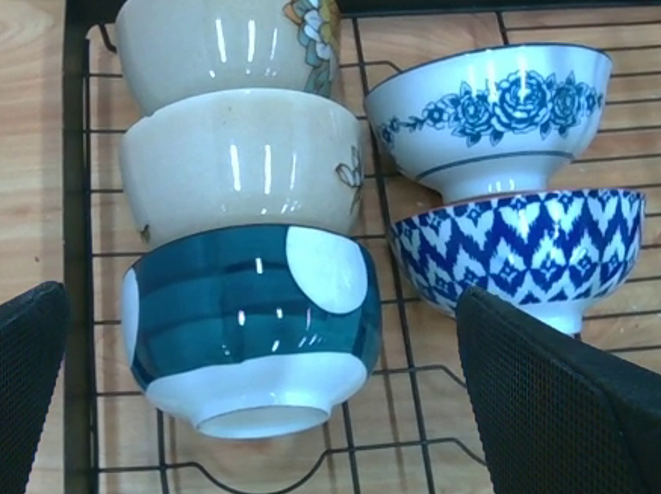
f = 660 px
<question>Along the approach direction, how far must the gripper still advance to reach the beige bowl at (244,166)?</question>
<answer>Roughly 10.1 centimeters.</answer>
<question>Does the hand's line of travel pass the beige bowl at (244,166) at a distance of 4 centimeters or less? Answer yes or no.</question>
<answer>No.</answer>
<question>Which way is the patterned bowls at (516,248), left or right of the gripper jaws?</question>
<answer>Right.</answer>
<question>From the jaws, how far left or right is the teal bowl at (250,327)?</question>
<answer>Left by 0.4 centimeters.</answer>
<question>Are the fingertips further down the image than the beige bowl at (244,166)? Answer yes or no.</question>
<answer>Yes.</answer>
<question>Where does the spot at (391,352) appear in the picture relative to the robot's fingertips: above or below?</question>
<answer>Below.</answer>
